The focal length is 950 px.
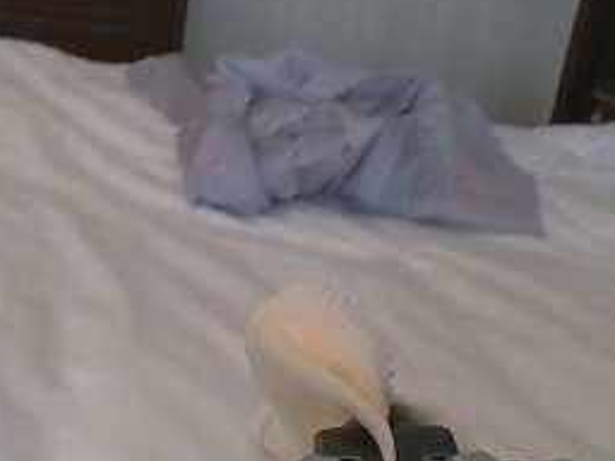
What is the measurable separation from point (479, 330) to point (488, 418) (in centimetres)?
14.8

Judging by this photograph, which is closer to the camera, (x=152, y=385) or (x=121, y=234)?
(x=152, y=385)

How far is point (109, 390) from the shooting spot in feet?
1.75

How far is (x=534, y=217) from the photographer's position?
1.02m

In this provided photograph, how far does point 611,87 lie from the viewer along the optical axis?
249.6 centimetres

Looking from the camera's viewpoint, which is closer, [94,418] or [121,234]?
[94,418]

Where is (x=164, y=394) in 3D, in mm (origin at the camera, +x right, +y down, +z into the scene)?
(-80, 92, 533)

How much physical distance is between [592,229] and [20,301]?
69.2 cm

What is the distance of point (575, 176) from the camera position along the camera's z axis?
135.6 cm

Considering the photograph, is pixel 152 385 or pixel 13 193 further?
pixel 13 193

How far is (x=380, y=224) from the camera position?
925 millimetres

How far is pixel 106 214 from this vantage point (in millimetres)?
825

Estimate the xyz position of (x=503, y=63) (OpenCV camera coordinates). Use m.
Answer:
(0.765, -0.651, 3.678)

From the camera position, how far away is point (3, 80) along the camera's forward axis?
1162 millimetres

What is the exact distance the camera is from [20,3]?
2.73 meters

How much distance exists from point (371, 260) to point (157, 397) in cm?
32.4

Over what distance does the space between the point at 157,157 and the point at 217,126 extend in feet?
0.34

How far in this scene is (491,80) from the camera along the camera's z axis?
3693 millimetres

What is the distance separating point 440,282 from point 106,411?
369 mm

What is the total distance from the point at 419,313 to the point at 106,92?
0.71m

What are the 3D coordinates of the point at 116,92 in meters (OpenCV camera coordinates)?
(-0.256, -0.186, 1.279)
